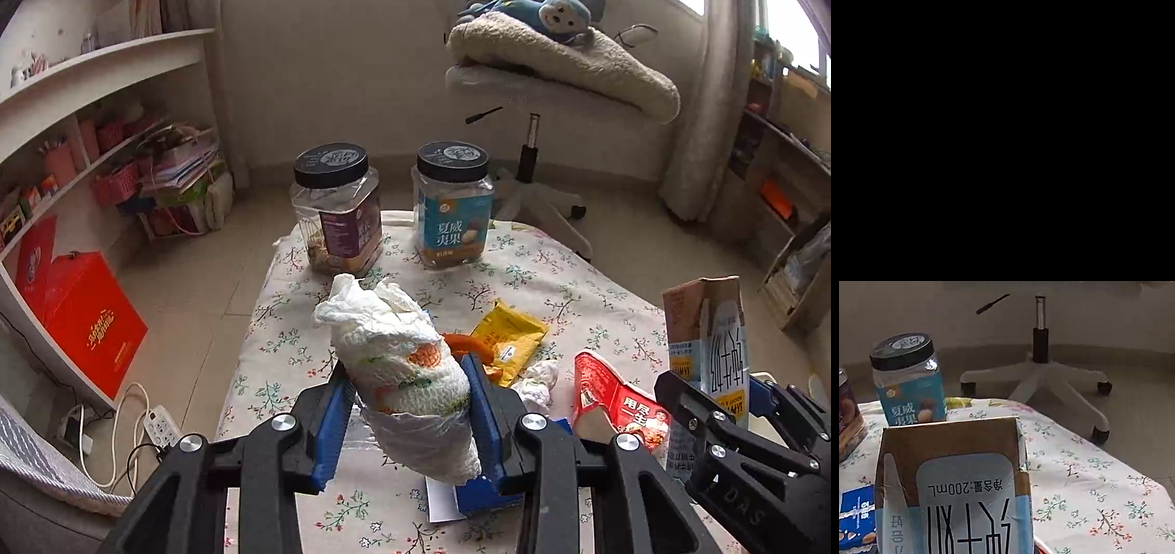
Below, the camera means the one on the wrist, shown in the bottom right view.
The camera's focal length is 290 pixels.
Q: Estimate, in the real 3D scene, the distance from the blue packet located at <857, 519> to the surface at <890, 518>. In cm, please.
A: I get 27.0 centimeters.
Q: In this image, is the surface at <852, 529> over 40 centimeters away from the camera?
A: No.
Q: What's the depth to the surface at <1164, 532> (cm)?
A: About 31.0 centimeters.
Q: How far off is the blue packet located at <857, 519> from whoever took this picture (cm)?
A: Close to 30.2 centimeters.
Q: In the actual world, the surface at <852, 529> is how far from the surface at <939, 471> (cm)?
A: That's roughly 27.3 centimeters.
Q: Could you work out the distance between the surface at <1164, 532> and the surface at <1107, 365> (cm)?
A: 114.9 centimeters or so.
